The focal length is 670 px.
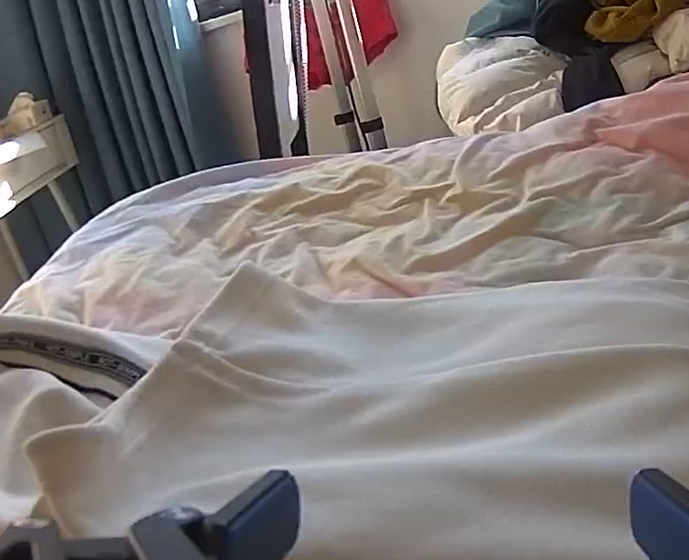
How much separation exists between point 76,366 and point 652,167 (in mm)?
491

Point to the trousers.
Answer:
[455,430]

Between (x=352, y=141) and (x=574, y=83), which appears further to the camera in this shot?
(x=352, y=141)

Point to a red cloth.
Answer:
(373, 21)

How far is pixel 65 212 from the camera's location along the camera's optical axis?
77.82 inches

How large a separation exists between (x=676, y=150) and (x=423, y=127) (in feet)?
4.154

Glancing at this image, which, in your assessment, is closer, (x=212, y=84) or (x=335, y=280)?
(x=335, y=280)

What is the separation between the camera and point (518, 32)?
1.427m

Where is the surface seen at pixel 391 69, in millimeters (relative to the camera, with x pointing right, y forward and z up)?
(114, 1748, 567)

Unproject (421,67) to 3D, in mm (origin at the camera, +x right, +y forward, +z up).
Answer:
(192, 1735, 573)

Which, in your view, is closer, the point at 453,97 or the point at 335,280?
the point at 335,280

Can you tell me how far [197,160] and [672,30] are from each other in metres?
1.341

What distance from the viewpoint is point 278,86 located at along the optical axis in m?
1.157

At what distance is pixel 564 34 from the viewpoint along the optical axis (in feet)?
4.174

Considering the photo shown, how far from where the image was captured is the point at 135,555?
8.3 centimetres

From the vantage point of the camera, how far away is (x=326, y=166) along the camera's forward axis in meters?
0.789

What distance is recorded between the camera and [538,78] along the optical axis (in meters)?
1.233

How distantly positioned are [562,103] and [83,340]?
3.295ft

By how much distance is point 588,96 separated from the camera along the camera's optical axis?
113.5 centimetres
